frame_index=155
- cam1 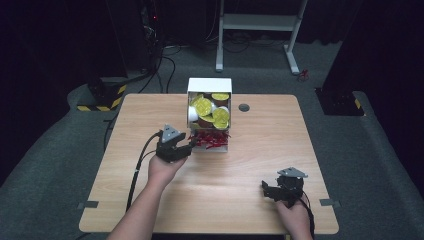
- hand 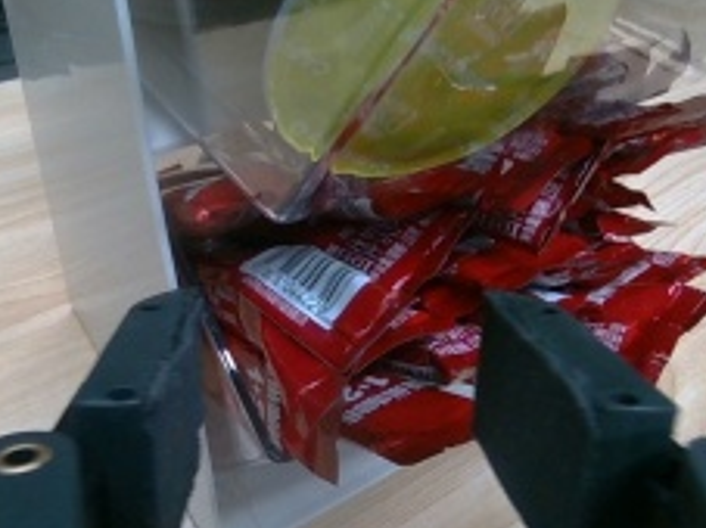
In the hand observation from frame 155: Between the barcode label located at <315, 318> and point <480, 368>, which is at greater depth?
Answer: The barcode label located at <315, 318>
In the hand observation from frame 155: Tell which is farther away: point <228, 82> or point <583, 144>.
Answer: Point <583, 144>
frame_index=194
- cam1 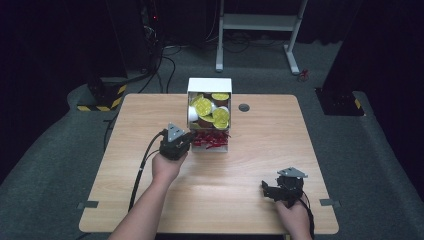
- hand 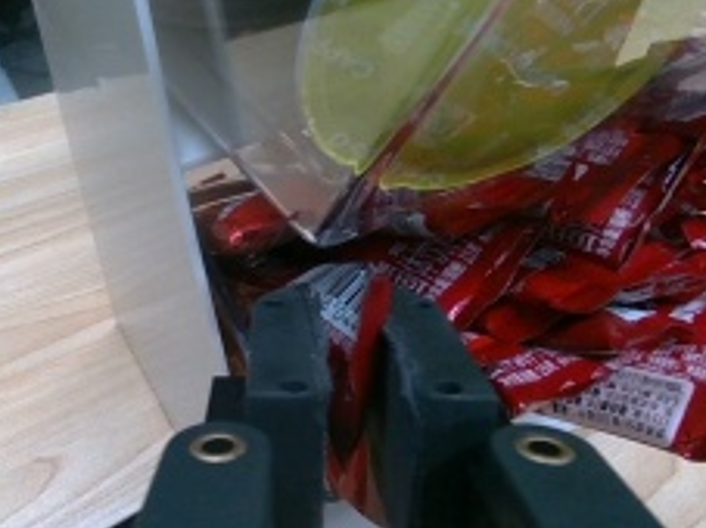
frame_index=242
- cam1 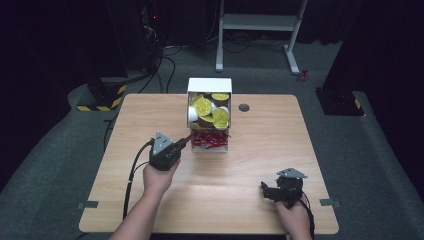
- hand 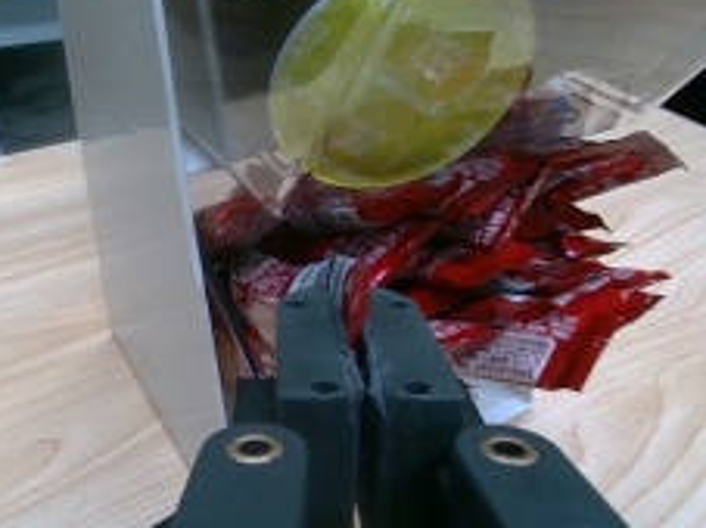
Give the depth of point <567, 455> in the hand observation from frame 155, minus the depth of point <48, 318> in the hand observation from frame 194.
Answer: -17.5 centimeters
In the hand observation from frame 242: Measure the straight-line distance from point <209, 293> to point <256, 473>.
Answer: 11.6 centimeters
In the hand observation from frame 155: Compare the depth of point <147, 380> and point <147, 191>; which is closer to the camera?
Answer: Point <147, 380>
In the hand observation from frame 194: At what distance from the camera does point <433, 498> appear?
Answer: 7.8 centimeters
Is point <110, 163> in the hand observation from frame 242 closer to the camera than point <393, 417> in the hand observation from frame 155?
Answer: No
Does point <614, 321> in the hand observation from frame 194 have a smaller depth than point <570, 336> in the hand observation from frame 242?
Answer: Yes
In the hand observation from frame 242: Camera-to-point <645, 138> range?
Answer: 20.0 centimeters
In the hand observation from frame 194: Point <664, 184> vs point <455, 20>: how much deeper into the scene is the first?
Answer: 5.6 centimeters
